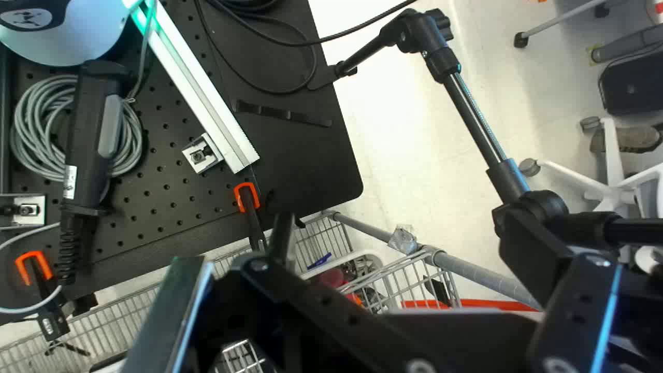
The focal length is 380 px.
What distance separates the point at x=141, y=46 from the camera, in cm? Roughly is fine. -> 50
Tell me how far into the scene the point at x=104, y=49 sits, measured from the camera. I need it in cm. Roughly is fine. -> 48
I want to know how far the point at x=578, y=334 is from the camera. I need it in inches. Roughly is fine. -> 3
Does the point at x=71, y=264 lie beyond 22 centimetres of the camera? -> Yes.
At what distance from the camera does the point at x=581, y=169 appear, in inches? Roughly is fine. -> 68
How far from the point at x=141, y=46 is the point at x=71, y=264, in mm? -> 289
